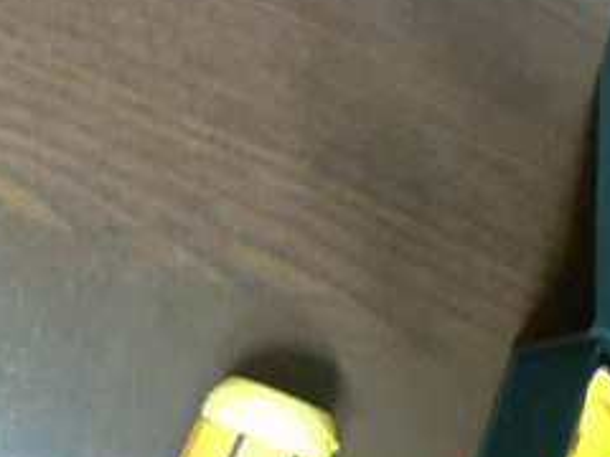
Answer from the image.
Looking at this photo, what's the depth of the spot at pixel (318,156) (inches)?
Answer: 15.9 in or so.
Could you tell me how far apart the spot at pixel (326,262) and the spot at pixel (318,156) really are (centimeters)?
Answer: My estimate is 5.3 cm.
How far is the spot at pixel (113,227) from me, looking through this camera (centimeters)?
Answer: Looks like 38.1 cm.
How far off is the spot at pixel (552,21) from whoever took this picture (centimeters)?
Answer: It's about 44.5 cm away.
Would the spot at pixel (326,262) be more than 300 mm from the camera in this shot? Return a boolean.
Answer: true
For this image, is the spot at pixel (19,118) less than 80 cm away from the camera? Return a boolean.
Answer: true
